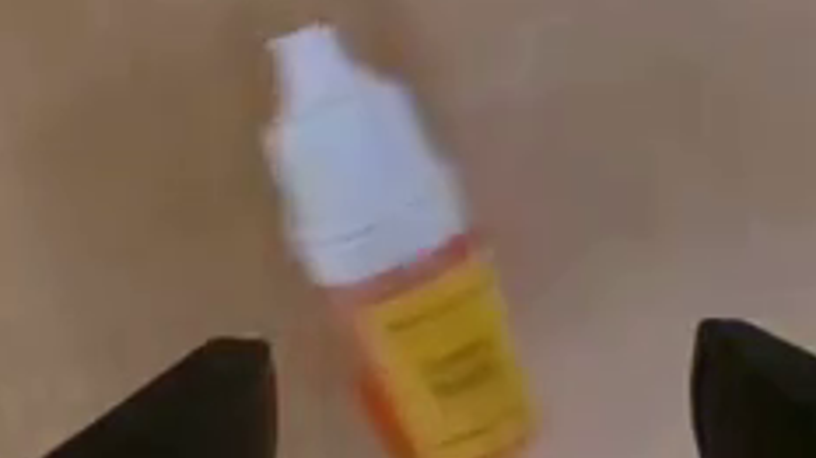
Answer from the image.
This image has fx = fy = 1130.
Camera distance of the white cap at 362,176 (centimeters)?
11.1 cm
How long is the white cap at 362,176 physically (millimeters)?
25 mm
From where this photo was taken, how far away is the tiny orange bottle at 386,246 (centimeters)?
11.1 cm
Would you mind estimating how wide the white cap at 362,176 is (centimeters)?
1.5 cm
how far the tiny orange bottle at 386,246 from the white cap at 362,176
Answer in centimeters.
0.7 cm
